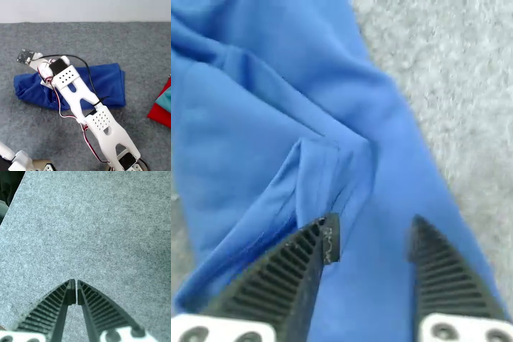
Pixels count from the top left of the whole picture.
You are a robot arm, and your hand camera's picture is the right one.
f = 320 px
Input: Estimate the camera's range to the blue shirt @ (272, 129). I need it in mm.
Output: 146 millimetres
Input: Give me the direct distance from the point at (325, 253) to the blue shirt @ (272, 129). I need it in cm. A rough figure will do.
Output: 6 centimetres
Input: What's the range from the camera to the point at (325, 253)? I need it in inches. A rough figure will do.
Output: 5 inches
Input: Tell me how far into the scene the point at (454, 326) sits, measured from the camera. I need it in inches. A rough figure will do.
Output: 3 inches
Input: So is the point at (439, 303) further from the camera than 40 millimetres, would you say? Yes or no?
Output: yes
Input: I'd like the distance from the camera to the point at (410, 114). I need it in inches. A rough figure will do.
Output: 6 inches
